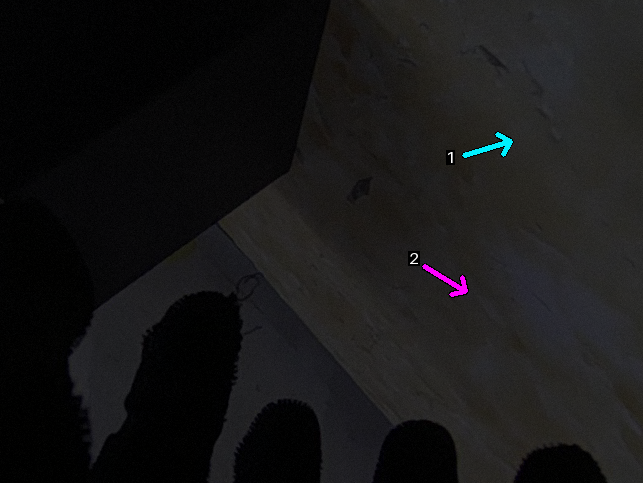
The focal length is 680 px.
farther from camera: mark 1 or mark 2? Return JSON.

{"value": "mark 2"}

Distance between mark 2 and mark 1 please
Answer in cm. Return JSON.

{"value_cm": 9.5}

